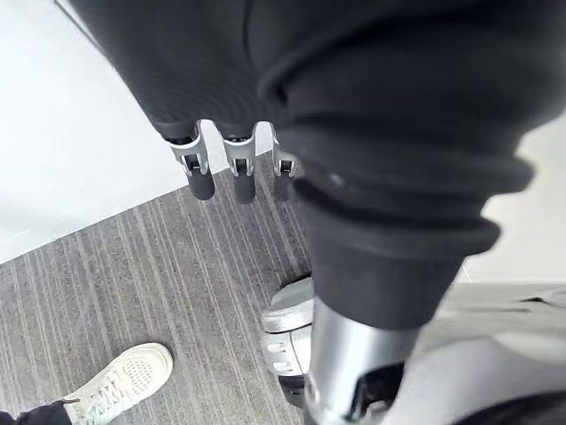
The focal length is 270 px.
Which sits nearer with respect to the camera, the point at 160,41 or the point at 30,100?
the point at 160,41

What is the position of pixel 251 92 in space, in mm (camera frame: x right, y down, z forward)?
(-9, -33, 76)

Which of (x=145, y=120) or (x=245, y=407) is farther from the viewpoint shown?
(x=245, y=407)

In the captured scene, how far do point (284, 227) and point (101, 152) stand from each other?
0.355 meters

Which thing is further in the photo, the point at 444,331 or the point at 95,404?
the point at 95,404

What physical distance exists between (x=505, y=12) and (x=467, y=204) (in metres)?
0.036

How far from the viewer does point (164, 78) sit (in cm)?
7.5

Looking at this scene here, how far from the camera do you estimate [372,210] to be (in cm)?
6.2

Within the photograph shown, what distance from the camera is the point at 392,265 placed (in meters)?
0.065

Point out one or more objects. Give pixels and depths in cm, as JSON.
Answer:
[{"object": "floor", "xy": [133, 266], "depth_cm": 63.1}]

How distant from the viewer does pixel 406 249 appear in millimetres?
62

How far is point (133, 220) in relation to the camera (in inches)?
25.49

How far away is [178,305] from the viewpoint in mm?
604

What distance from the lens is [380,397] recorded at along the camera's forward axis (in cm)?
9.5

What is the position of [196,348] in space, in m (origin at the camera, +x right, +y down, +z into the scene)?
(-0.188, 0.298, 0.584)

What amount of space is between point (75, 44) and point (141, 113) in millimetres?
119

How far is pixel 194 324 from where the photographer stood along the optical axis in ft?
1.944

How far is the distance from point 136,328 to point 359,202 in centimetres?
69.5
